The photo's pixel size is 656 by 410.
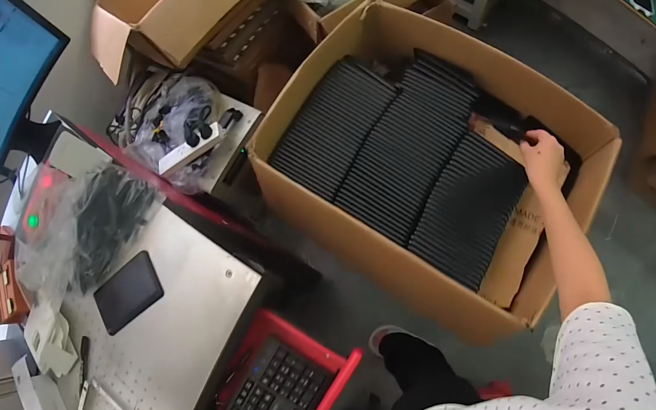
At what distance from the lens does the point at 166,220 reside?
0.575m

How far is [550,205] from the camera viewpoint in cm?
40.7

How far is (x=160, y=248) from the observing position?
22.40 inches

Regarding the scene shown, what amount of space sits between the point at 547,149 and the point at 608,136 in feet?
0.876

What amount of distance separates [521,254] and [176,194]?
0.862 meters

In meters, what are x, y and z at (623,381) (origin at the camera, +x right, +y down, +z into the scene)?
(0.193, 0.112, 0.158)

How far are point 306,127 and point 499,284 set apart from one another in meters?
0.519

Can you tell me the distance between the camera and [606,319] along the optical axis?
9.47 inches

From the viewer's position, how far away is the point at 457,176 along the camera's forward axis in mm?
701

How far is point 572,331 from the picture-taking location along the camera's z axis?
26.1 cm

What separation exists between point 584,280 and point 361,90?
0.587 m

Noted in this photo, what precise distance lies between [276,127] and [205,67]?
59.9 centimetres

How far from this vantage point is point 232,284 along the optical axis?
0.533 m

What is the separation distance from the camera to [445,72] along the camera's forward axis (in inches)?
29.02

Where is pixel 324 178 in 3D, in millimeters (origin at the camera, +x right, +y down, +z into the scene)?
(-8, -54, 731)

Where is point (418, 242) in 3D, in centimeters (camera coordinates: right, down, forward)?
(17.0, 7.0, 66.9)

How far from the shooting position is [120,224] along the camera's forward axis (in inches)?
21.54
